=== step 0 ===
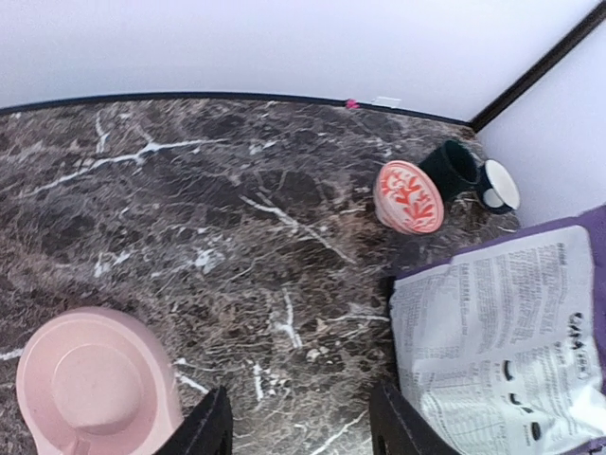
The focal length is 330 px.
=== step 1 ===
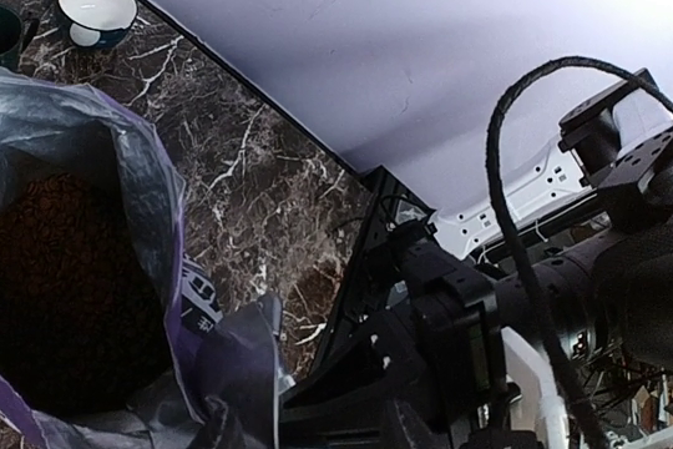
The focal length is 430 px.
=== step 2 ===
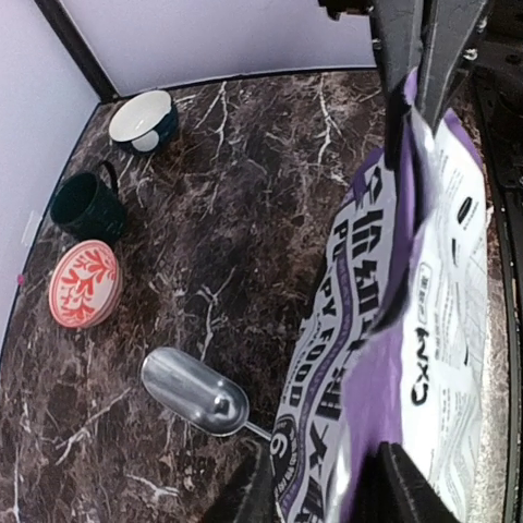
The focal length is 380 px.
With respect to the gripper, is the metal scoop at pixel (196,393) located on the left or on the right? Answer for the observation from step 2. left
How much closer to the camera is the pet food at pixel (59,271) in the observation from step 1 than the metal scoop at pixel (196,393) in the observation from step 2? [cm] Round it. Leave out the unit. 8
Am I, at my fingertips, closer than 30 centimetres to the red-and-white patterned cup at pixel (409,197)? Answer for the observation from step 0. Nope.
